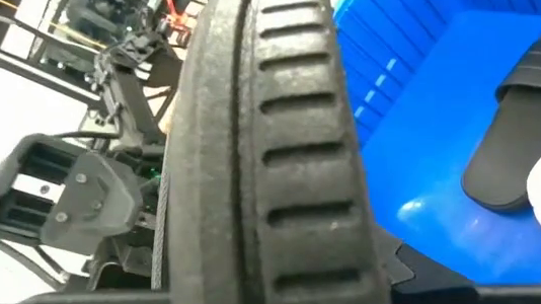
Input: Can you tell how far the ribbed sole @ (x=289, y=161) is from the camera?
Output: 5 centimeters
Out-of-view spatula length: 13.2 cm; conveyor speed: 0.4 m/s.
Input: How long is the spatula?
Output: The spatula is 13.2 cm long.
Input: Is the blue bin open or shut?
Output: The blue bin is open.
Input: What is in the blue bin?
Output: a dark, slipper-like item
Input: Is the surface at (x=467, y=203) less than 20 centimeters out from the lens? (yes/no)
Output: no
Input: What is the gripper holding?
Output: It seems to be holding a dark grey, shoe-like item with a ribbed sole.
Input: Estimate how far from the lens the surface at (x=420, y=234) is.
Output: 45 centimeters
